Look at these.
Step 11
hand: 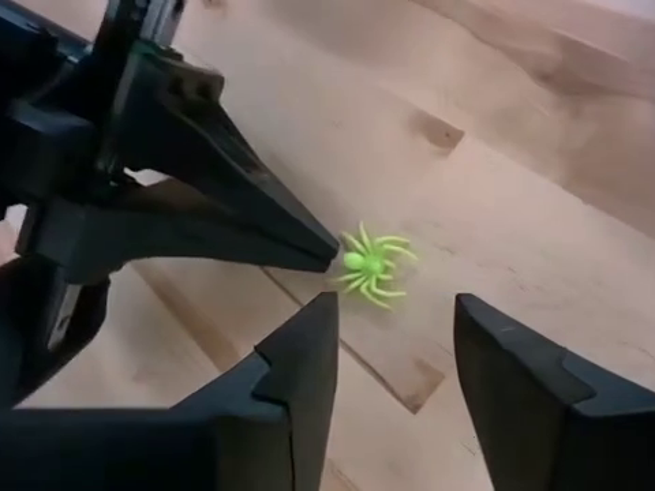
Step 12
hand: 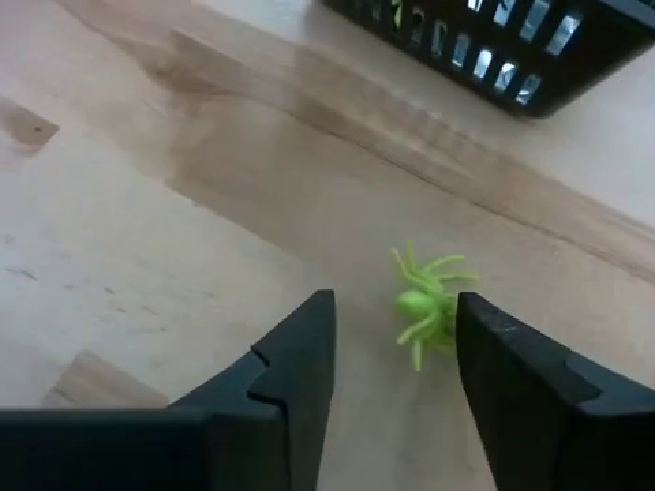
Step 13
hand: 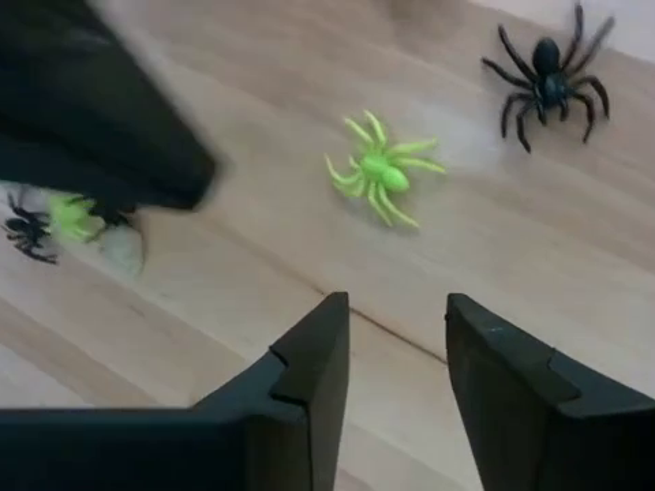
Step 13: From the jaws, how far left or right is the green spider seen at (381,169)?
0.5 centimetres to the left

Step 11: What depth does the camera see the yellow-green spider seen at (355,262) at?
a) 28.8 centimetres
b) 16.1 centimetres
b

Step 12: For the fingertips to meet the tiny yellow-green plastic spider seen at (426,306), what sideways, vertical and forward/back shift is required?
0.5 centimetres to the right; 0.2 centimetres up; 0.3 centimetres forward

